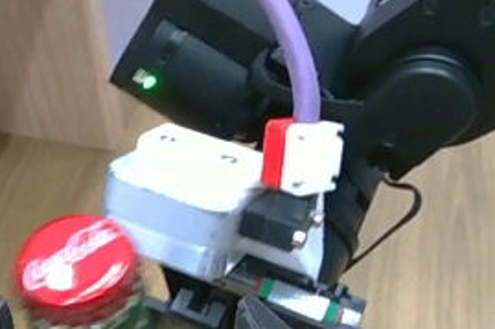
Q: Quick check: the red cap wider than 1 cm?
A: Yes
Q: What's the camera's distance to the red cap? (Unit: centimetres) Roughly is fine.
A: Close to 15 cm.
